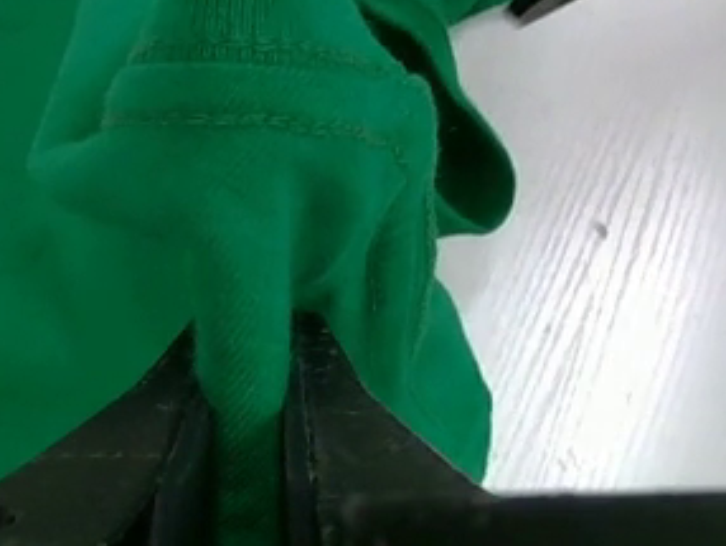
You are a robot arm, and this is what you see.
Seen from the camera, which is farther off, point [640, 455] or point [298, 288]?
point [640, 455]
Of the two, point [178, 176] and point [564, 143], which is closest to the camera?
point [178, 176]
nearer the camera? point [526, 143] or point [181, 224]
point [181, 224]
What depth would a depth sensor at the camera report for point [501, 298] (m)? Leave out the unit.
0.367
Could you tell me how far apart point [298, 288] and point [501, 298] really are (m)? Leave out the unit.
0.248
